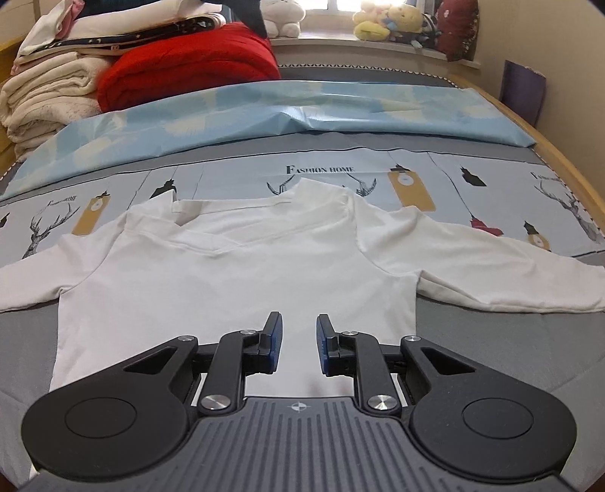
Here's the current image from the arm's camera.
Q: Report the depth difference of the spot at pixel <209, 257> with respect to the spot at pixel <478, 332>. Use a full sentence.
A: The spot at pixel <209, 257> is more remote from the camera than the spot at pixel <478, 332> by 9.1 cm.
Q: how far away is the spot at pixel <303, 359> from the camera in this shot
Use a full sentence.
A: Measured from the camera, the spot at pixel <303, 359> is 27.5 cm away.
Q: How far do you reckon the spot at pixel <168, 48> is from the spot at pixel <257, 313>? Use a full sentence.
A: From the spot at pixel <168, 48> to the spot at pixel <257, 313> it is 76.1 cm.
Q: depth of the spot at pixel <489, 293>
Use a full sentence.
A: The range from the camera to the spot at pixel <489, 293> is 31.5 cm.
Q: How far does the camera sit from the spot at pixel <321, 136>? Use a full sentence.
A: The distance from the camera to the spot at pixel <321, 136> is 59.3 cm.
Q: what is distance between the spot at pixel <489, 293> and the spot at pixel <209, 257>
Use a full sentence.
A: The Euclidean distance from the spot at pixel <489, 293> to the spot at pixel <209, 257> measures 38.2 cm.
